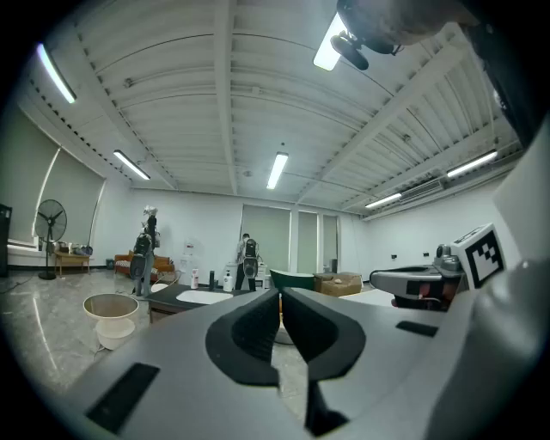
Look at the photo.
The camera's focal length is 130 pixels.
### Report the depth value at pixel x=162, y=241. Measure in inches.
118.0 in.

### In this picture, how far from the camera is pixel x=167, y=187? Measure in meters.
3.190 m.

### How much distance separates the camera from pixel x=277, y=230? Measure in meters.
3.950 m.

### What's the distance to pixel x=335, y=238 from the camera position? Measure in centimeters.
428.6 cm.

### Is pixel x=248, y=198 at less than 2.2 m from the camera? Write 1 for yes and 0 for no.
0

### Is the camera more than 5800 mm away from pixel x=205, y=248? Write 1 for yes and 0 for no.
0

